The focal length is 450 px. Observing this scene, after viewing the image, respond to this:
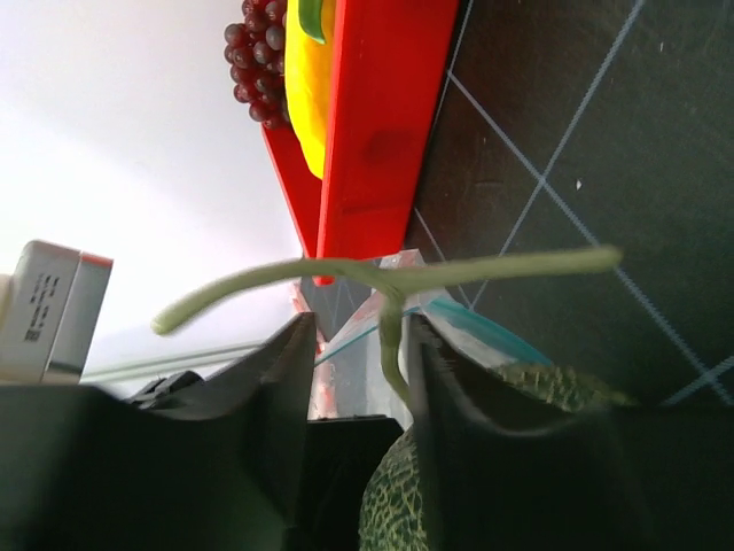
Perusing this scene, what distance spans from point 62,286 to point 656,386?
21.2cm

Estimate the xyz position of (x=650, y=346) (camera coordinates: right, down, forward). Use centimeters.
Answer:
(11.0, 2.8, 17.3)

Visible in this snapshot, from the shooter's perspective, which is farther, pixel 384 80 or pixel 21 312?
pixel 384 80

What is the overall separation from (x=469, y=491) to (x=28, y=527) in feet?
0.176

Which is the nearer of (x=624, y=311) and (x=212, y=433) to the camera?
(x=212, y=433)

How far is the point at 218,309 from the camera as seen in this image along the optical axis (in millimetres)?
893

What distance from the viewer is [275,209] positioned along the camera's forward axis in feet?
2.431

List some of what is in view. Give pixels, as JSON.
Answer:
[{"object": "stem", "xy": [390, 277]}]

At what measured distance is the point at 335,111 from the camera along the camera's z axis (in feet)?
0.842

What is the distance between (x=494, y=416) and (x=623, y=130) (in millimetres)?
150

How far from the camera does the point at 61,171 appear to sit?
588 mm

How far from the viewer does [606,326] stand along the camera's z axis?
0.632 feet

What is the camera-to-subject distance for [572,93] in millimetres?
193

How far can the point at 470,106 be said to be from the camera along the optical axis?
264mm

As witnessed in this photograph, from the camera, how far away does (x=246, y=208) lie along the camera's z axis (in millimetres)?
721

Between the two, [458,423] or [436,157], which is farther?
[436,157]

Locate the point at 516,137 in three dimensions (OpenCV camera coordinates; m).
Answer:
(0.076, -0.071, 0.231)

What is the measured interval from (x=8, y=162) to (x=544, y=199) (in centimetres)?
64.7
